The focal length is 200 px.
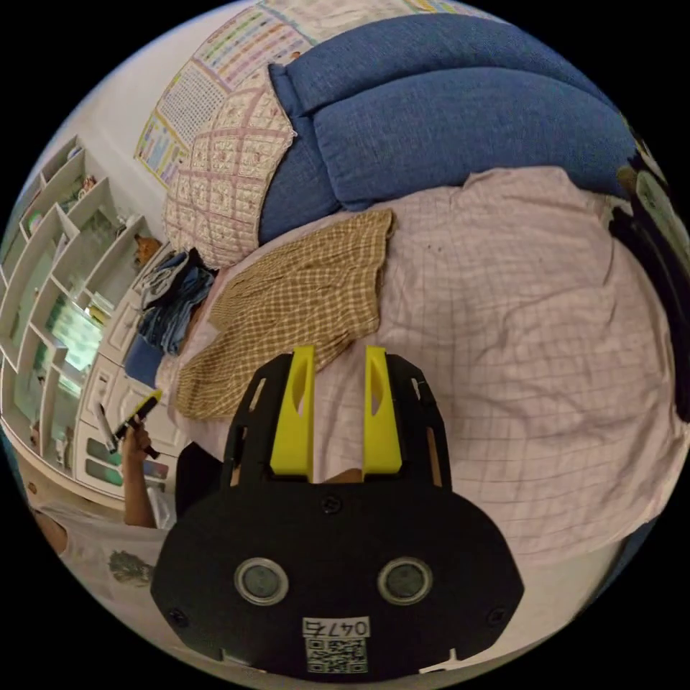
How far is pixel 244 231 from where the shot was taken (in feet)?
1.845

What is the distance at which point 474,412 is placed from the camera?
15.8cm

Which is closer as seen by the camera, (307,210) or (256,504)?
(256,504)

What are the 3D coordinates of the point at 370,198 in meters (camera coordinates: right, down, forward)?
(0.054, -0.372, 0.410)

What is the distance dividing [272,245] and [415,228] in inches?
18.67

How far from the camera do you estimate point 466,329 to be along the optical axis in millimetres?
200

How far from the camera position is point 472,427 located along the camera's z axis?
154mm

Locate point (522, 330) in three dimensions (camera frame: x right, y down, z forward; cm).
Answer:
(18.5, -2.2, 16.6)

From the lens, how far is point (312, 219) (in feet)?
1.727

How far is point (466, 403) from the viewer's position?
6.52 inches

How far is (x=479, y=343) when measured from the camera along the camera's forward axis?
187 millimetres

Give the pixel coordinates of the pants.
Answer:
[302, 302]

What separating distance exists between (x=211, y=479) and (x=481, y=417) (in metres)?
0.468

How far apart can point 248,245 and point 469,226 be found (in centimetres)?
69.6

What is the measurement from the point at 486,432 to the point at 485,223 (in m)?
0.317

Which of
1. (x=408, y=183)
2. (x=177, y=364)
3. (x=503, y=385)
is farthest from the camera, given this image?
(x=177, y=364)

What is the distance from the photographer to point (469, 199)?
0.279 m

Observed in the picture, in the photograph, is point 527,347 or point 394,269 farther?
point 394,269
